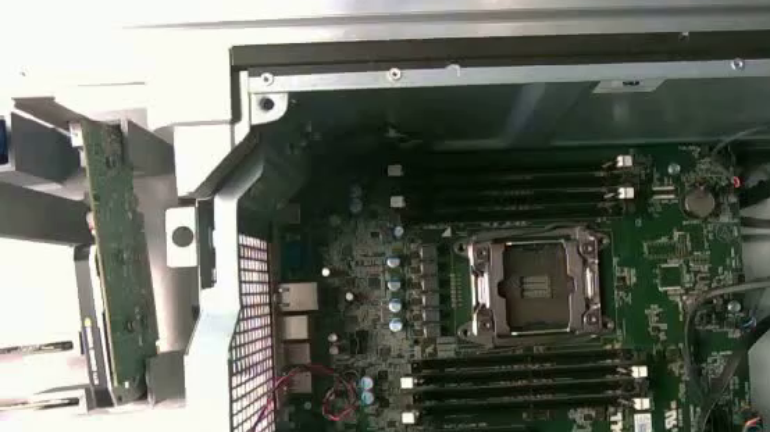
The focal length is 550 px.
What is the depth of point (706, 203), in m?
0.364
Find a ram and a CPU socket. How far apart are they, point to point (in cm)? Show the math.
Ram: pixel (118, 267), depth: about 31.2 cm
CPU socket: pixel (535, 286), depth: about 36.2 cm
Offset across the image: about 24.8 cm
Depth offset = 36.2 - 31.2 = 5.0 cm
Straight-line distance = sqrt(offset across the image^2 + depth offset^2) = sqrt(24.8^2 + 5.0^2) = 25.3 cm
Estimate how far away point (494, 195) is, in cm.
36.4
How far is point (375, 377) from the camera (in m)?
0.360
